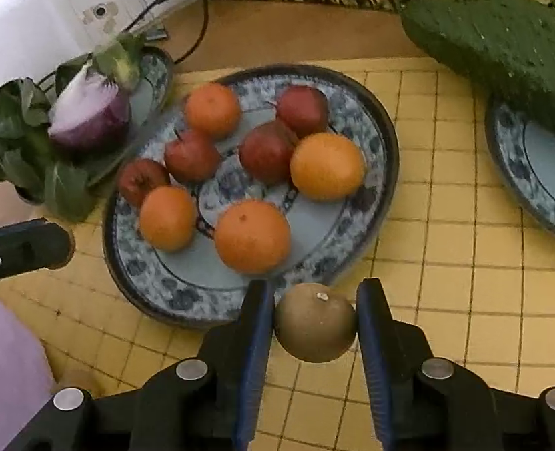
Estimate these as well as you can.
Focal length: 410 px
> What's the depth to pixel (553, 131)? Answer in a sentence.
In camera coordinates, pixel (553, 131) has a depth of 182 millimeters.
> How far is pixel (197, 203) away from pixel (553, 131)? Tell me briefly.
Straight-line distance, pixel (197, 203) to pixel (553, 131): 209 millimeters.
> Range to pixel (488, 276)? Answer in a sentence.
The camera depth at pixel (488, 276) is 166 millimeters.
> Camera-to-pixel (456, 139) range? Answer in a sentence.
The distance between the lens and pixel (456, 139) is 207 millimeters.
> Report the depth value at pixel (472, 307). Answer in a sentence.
Relative to the camera, pixel (472, 307) sits at a depth of 162 millimeters.
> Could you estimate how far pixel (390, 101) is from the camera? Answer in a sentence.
The camera depth at pixel (390, 101) is 237 millimeters.
